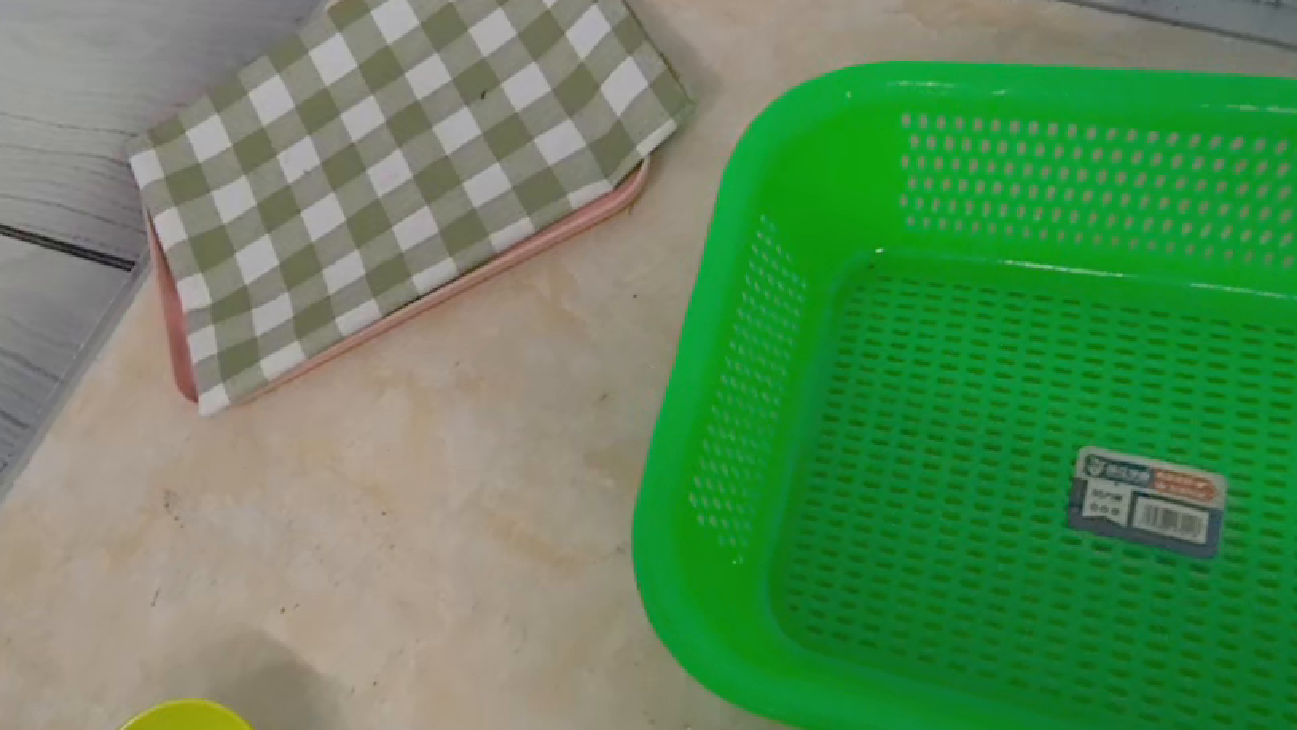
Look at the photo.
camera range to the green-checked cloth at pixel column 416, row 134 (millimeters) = 638
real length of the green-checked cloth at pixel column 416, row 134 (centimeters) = 30.8
